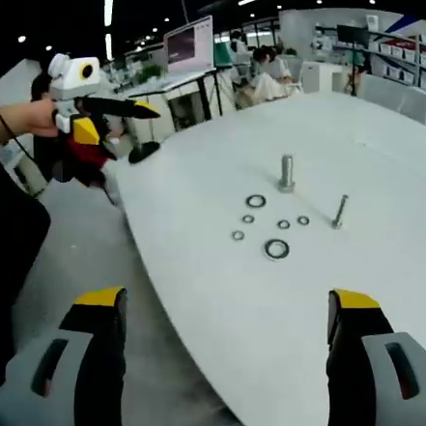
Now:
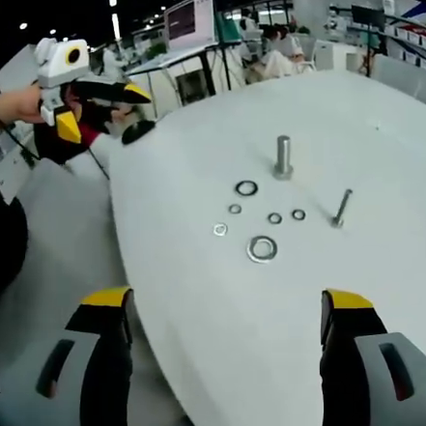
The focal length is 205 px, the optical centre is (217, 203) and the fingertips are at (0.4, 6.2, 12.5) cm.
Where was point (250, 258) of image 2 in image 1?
[267, 257]
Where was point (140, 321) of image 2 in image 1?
[173, 326]
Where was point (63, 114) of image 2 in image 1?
[80, 119]
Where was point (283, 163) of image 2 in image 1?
[287, 178]
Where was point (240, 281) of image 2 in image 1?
[259, 278]
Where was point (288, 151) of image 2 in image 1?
[291, 168]
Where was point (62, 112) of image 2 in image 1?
[79, 118]
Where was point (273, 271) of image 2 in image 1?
[287, 269]
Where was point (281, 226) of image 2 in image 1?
[290, 230]
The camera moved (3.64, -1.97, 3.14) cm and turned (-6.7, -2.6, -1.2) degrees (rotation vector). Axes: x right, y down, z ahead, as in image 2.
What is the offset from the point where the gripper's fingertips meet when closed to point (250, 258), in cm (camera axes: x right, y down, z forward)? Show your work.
Same point in image 1: (267, 257)
Lens distortion: small
Without the rotation = (267, 257) rotated by (6.7, 2.6, 1.2) degrees = (275, 234)
Parallax in x = 275 - 250 = 25 px
Pixels from centre = 275 - 217 = 58 px
Depth = (focal length * move right - pixels from centre * move ahead) / parallax = (205 * 3.64 - 58 * 3.14) / 25 = (746.2 - 182.12) / 25 = 564.08 / 25 = 22.6 cm
Right of the camera ~ 3.8 cm
Down from the camera ~ 6.3 cm
From the fingertips = (right, down, depth) - fingertips = (3.8, 6.3, 22.6) - (0.4, 6.2, 12.5) = (3.4, 0.1, 10.1) cm
Between the fingers? no
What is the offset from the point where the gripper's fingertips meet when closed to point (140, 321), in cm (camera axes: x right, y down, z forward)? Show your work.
Same point in image 1: (173, 326)
Lens distortion: too large to triangulate
Estimated depth ~ 19.4 cm
Right of the camera ~ -8.7 cm
Down from the camera ~ 13.4 cm
From the fingertips = (right, down, depth) - fingertips = (-8.7, 13.4, 19.4) - (0.4, 6.2, 12.5) = (-9.1, 7.2, 6.9) cm
Between the fingers? no
